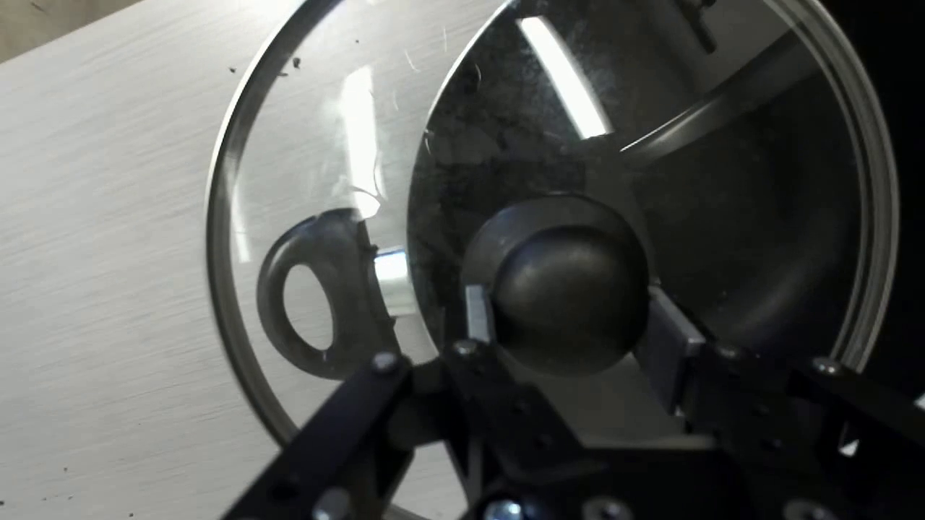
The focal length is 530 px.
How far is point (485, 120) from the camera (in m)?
0.203
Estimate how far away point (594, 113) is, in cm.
20.1
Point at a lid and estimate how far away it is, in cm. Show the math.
Position in the image: (451, 128)
Edge pixels: (207, 221), (897, 221)
Apparent size = 897 − 207 = 690 px
Physical size ≈ 26.3 cm
Distance = focal length × physical size ÷ apparent size = 530 × 26.3 ÷ 690 = 20.2 cm
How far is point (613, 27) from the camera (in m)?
0.195
